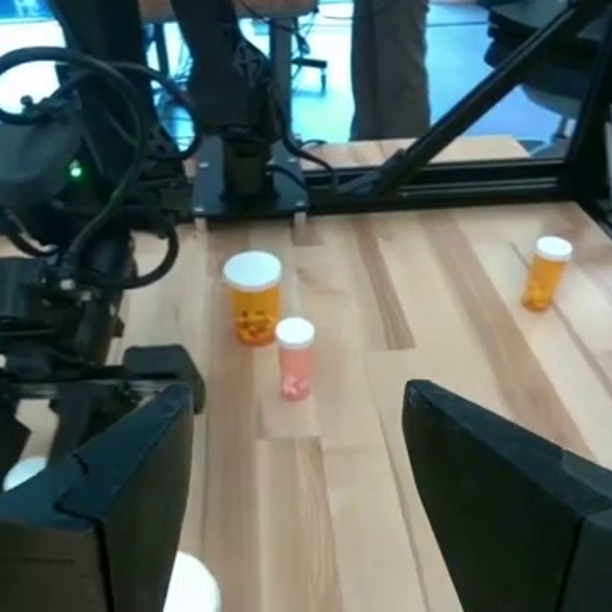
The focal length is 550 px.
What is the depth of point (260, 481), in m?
0.36
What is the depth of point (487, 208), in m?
0.60
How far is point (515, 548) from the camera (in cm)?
6.8
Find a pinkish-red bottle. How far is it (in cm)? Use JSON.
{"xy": [296, 332], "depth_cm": 37.6}
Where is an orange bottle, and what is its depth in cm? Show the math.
Location: (553, 254)
Opposite edges: (538, 310), (557, 237)
Size in pixels = √((557 - 538)² + (310 - 237)²) = 75 px
True size ≈ 6.4 cm
Depth = focal length × true size / size in pixels = 550 × 6.4 / 75 = 46.9 cm
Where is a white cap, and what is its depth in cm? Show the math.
Location: (254, 269)
Opposite edges: (223, 272), (281, 272)
Size in pixels = 281 - 223 = 58 px
True size ≈ 4.5 cm
Depth = focal length × true size / size in pixels = 550 × 4.5 / 58 = 42.7 cm
